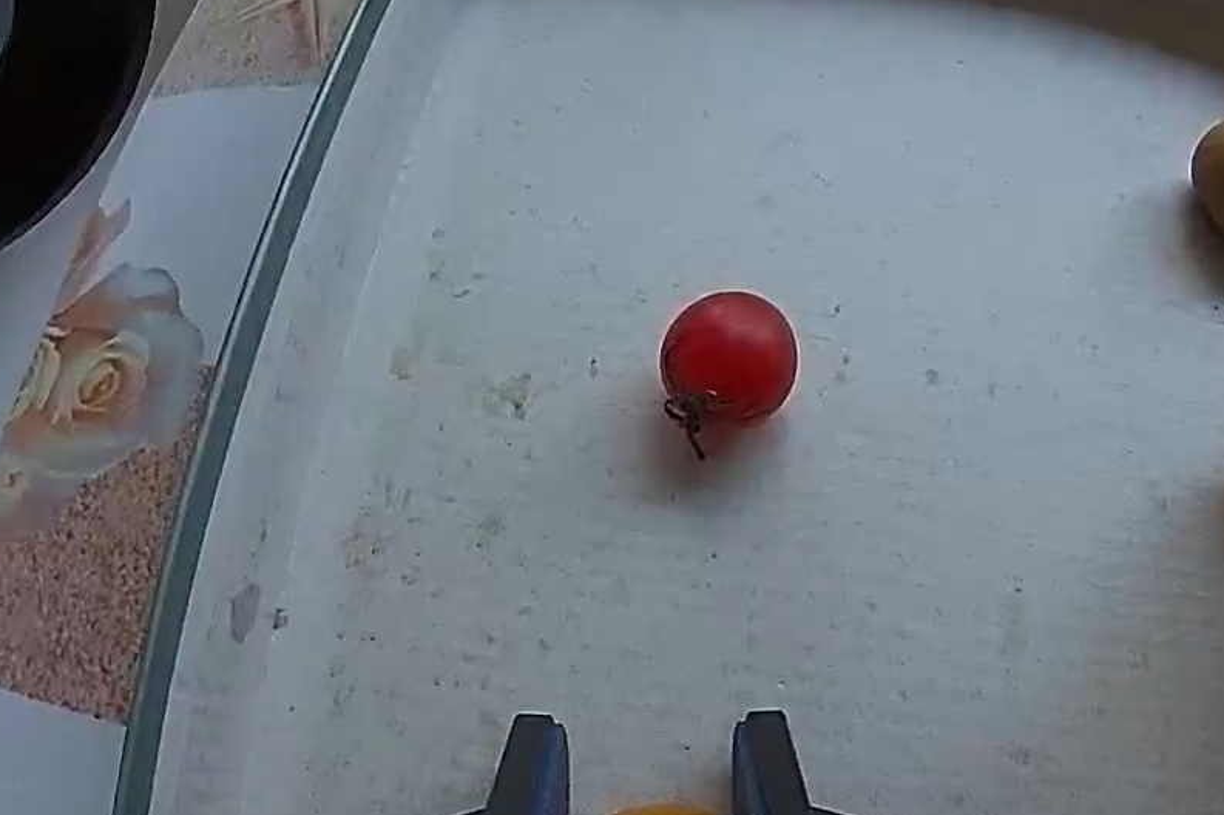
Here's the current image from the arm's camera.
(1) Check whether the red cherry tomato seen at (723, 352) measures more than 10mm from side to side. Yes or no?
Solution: Yes
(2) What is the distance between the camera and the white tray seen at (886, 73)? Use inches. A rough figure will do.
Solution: 7in
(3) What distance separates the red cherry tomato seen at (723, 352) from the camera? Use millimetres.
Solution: 131mm
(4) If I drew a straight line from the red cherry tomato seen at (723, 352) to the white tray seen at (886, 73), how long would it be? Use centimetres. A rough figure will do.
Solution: 8cm
